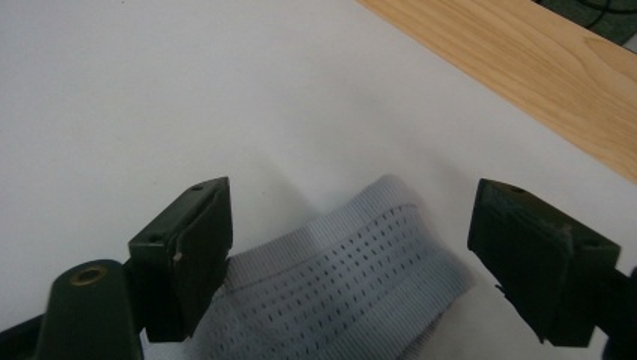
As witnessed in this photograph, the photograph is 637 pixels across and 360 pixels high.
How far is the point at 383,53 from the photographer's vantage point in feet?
0.586

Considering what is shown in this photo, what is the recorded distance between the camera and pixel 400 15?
21.4 centimetres

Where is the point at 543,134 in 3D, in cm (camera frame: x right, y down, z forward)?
(10.5, -2.1, 15.1)

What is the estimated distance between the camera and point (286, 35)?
18.9cm

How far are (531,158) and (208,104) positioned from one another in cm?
15.9

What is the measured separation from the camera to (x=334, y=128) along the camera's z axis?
0.160 metres

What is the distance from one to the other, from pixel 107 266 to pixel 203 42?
6.43 inches

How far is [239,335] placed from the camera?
8.1cm

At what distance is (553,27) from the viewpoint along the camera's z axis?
203mm

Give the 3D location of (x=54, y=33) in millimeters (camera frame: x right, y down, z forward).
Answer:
(-164, -91, 203)

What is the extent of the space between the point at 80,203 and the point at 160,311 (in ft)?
0.388

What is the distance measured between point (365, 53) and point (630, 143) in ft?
0.473

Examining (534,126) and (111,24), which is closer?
(534,126)

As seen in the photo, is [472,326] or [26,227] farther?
[26,227]

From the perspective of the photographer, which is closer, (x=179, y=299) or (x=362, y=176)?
(x=179, y=299)

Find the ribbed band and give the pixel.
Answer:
(353, 293)

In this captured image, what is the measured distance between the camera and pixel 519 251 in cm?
7.4

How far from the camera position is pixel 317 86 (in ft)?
0.564
